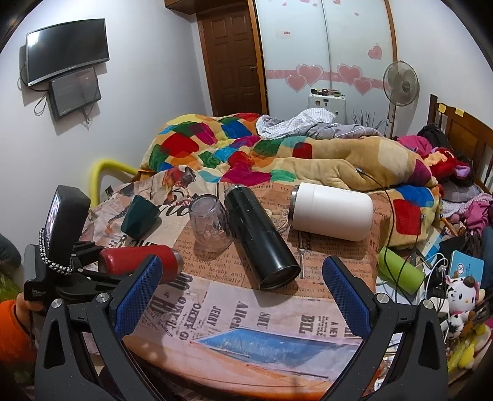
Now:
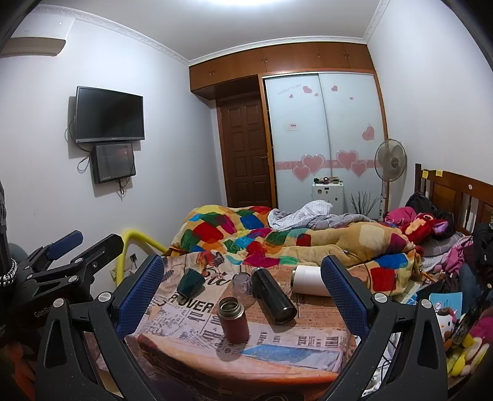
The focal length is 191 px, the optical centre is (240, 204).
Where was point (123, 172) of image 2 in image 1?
[85, 99]
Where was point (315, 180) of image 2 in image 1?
[312, 91]
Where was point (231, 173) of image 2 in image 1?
[216, 86]
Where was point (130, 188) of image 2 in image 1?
[97, 115]
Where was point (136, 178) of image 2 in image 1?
[104, 102]
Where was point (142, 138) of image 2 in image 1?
[107, 59]
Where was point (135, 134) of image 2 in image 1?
[98, 57]
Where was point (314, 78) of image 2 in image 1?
out of view
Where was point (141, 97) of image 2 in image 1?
[102, 19]
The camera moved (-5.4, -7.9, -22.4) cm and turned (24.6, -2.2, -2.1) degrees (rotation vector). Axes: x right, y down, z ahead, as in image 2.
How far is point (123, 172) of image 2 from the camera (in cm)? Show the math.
Match in image 1: (85, 99)
Lens distortion: too large to triangulate
Depth ≈ 131.7 cm
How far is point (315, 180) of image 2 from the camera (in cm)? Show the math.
Match in image 1: (312, 91)
Lens distortion: too large to triangulate
Depth ≈ 202.8 cm
